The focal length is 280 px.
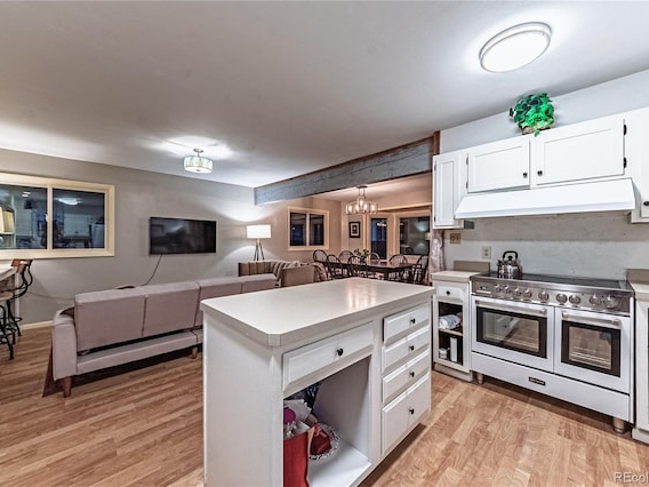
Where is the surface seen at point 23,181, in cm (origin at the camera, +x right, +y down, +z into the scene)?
(-403, -83, 375)

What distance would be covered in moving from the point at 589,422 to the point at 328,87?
118 inches

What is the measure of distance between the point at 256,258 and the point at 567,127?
561 centimetres

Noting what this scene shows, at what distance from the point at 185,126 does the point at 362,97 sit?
1.84 metres

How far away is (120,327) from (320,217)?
239 inches

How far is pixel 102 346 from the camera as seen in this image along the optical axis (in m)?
2.43

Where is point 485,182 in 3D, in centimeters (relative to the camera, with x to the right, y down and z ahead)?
(139, -53, 246)

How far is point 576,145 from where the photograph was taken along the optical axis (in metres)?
2.04

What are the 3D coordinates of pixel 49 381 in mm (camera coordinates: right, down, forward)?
(-2361, 1181, 2405)

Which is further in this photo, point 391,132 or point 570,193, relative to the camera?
point 391,132

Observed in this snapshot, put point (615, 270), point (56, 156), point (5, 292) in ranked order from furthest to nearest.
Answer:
point (56, 156) > point (5, 292) > point (615, 270)

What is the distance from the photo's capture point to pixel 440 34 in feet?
5.25

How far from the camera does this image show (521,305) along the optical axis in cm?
215

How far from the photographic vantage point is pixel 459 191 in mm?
2632

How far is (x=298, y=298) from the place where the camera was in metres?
1.54

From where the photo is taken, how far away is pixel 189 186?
5.34m

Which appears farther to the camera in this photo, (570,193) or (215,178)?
(215,178)

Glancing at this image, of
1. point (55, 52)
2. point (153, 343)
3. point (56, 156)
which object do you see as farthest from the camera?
point (56, 156)

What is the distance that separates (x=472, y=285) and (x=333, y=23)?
216 centimetres

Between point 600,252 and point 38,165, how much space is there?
21.1 ft

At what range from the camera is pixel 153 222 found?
4892 mm

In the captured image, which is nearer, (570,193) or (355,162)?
(570,193)

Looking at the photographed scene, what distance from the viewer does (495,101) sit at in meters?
2.37
